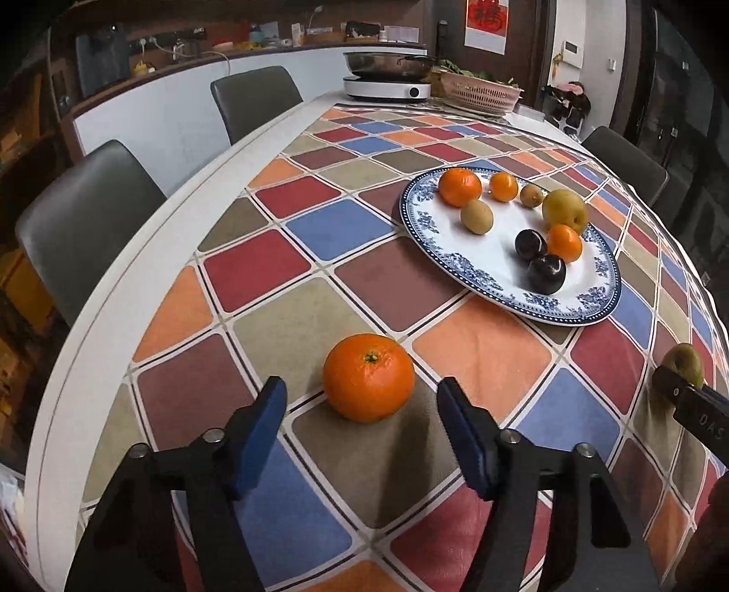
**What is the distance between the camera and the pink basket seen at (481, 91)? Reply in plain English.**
Estimated at 48.6 centimeters.

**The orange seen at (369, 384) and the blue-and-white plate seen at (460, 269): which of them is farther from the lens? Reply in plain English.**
The blue-and-white plate is deeper.

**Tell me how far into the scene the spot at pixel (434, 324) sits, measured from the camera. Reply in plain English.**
Roughly 16.1 centimeters.

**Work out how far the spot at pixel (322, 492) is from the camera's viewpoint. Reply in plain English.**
It's 10.5 centimeters away.

